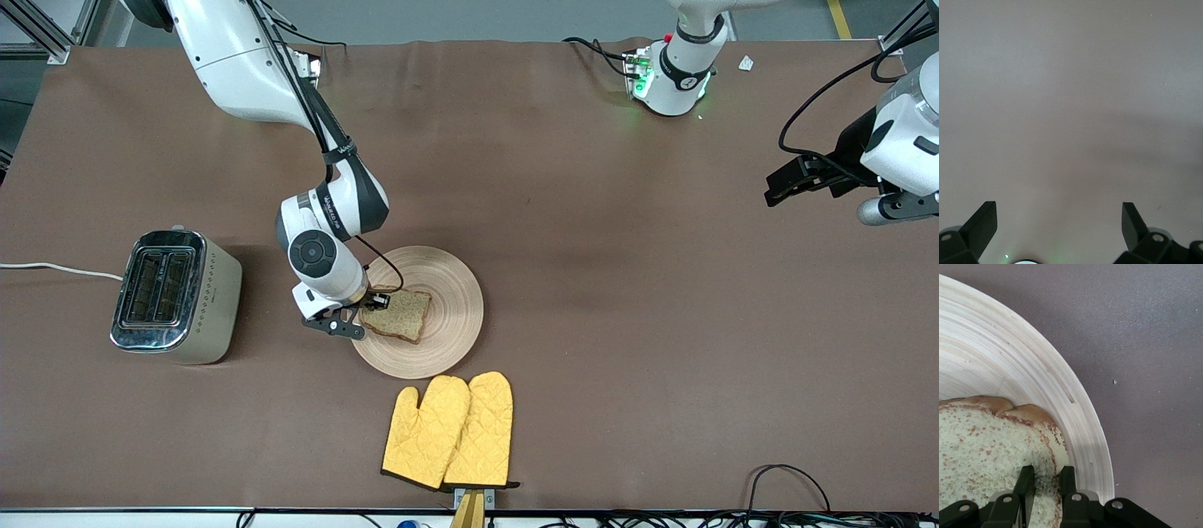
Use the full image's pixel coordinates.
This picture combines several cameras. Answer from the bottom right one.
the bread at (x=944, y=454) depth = 16.1 cm.
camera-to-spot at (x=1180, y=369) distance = 18.7 cm.
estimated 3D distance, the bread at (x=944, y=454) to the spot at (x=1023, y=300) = 12.2 cm.
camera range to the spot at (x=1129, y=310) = 17.7 cm.
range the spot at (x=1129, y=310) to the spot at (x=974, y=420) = 13.5 cm.
